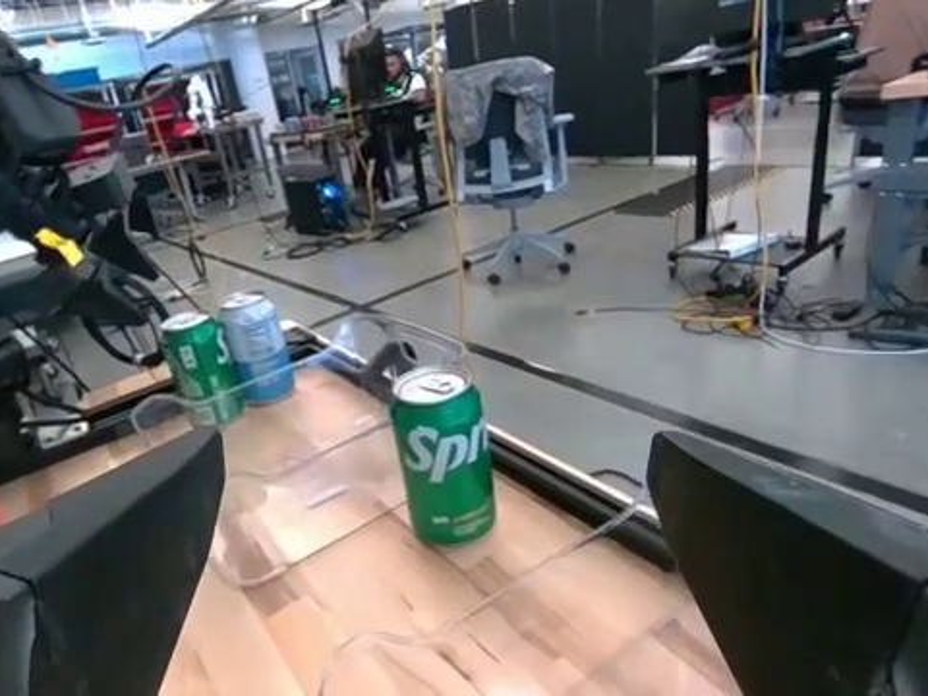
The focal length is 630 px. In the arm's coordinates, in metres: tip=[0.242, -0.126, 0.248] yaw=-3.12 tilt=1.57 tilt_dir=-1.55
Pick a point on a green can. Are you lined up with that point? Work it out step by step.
Green can: pixel (435, 408)
Spot straight below the gripper: below the picture
Offset right in the picture ≈ 0.006 m
Offset up in the picture ≈ 0.279 m
Picture right, in the arm's axes = (cos(yaw), sin(yaw)) = (cos(-3.12), sin(-3.12)) = (-1.000, -0.022)
Picture up, in the arm's axes = (-sin(yaw), cos(yaw)) = (0.022, -1.000)
Move = offset right × picture right + offset up × picture up = 0.006 × (-1.000, -0.022) + 0.279 × (0.022, -1.000) = (0.000, -0.279) m
New position = tip + move = (0.242, -0.126) + (0.000, -0.279) = (0.242, -0.405) m
Distance to move = √(0.000² + (-0.279)²) = 0.279 m
Lined up (within 0.02 m)? 0.279 ≥ 0.02, so no
